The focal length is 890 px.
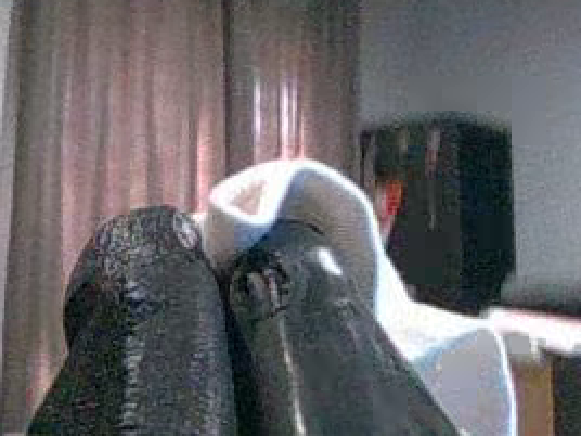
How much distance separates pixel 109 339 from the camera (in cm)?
7.0

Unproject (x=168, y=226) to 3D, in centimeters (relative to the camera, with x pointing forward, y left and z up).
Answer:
(8.8, 1.2, -0.1)

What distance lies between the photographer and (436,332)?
116mm

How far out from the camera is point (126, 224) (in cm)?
9.0

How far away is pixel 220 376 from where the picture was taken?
0.226 ft

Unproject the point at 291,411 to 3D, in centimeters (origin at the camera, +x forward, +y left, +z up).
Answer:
(6.8, 0.0, -1.4)

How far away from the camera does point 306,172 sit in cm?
9.6

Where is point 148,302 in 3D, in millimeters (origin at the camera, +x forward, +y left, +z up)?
(74, 12, -7)

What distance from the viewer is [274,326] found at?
3.01 inches

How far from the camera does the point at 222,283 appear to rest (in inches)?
3.37

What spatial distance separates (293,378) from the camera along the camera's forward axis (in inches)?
2.76

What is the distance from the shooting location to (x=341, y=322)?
0.249 ft
